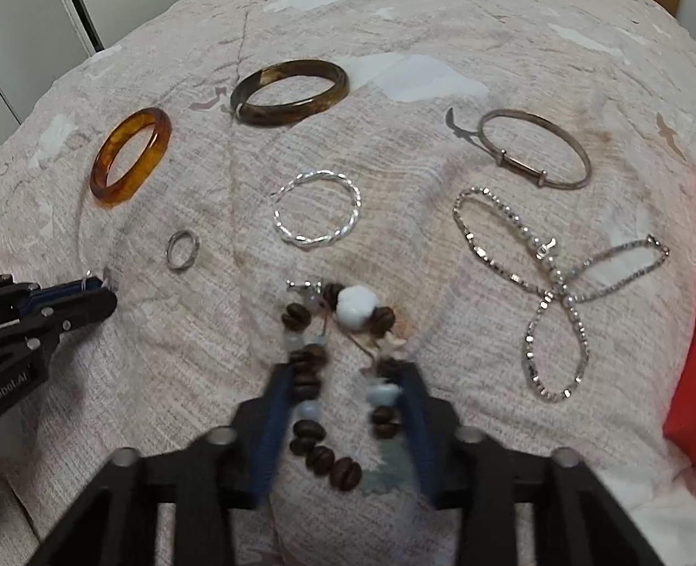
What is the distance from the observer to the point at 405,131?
15.5 centimetres

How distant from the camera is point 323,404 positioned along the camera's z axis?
0.348 ft

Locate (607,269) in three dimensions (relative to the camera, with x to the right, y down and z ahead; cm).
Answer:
(11.4, -0.6, 11.4)

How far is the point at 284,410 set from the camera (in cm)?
9.4

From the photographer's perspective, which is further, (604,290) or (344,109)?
(344,109)

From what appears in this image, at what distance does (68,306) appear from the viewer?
0.391ft

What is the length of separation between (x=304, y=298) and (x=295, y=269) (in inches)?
0.53

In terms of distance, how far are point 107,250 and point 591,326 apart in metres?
0.239

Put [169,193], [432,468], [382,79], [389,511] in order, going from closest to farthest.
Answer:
[432,468] < [389,511] < [169,193] < [382,79]

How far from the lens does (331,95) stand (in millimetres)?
174

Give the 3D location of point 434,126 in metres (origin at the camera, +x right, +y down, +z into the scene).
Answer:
(0.045, -0.081, 0.156)

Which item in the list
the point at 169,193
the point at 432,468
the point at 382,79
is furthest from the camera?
the point at 382,79

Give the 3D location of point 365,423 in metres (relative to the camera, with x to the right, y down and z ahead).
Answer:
(0.006, 0.045, 0.101)

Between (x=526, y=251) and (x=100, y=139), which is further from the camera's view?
(x=100, y=139)

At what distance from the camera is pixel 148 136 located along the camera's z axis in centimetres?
18.7

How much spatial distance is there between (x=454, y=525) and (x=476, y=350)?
60 mm

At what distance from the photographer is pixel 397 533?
84 millimetres

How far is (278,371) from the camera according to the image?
109 mm

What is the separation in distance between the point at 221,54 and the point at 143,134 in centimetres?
11.6

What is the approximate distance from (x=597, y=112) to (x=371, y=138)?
0.177 m

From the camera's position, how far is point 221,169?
160mm

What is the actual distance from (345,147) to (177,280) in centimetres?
10.2

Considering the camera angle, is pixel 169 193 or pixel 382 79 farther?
pixel 382 79
